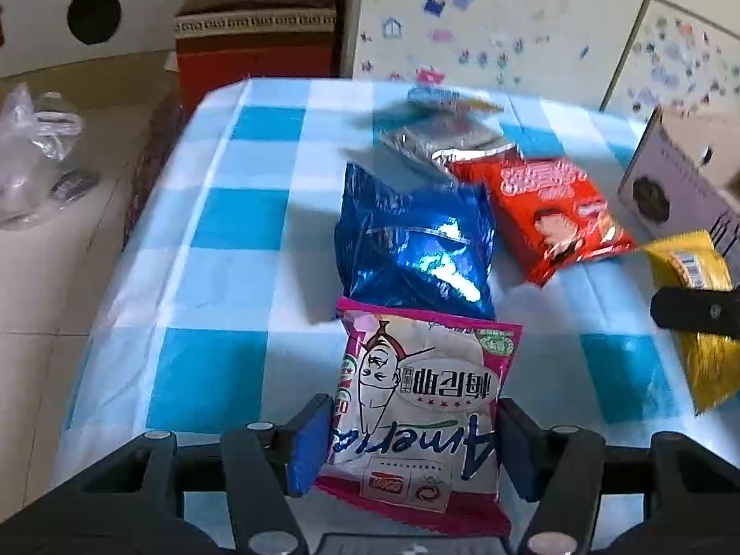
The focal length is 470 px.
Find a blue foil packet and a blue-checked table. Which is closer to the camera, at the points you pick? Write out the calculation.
Blue foil packet: at (416, 241), depth ~ 21.9 cm
Blue-checked table: at (224, 216), depth ~ 26.9 cm
Depths: 21.9 < 26.9
Closer to the camera: blue foil packet
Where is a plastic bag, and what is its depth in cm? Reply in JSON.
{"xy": [27, 159], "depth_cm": 49.8}
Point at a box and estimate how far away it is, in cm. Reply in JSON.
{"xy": [681, 159], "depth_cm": 27.5}
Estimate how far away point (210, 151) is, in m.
0.308
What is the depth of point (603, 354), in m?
0.244
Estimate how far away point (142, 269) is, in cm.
23.6
